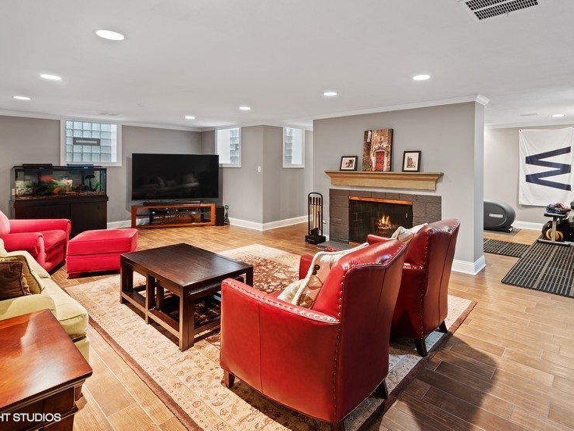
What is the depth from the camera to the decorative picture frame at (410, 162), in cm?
425.4
